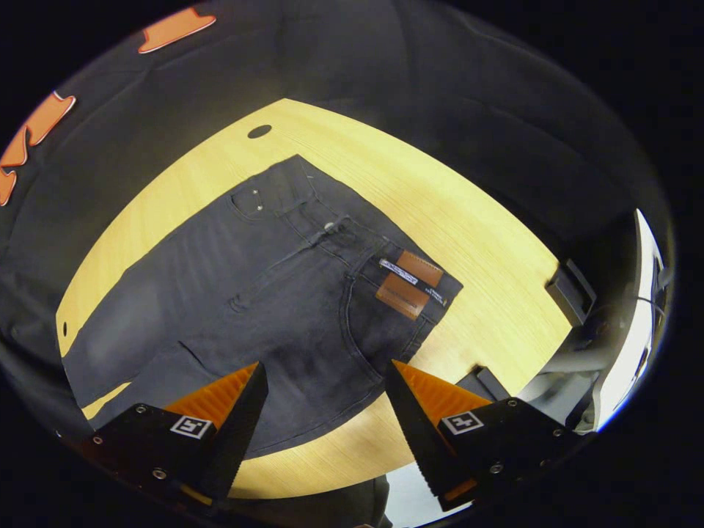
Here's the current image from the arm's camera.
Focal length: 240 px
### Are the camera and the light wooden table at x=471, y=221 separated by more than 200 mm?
Yes.

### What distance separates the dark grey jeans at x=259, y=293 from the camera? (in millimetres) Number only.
225

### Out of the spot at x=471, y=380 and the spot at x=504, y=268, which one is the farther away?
spot at x=504, y=268

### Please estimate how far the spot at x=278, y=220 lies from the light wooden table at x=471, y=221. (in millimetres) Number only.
235

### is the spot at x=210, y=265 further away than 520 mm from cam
No.

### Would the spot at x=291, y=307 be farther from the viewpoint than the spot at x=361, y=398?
Yes.

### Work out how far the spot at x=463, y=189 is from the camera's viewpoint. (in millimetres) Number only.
282

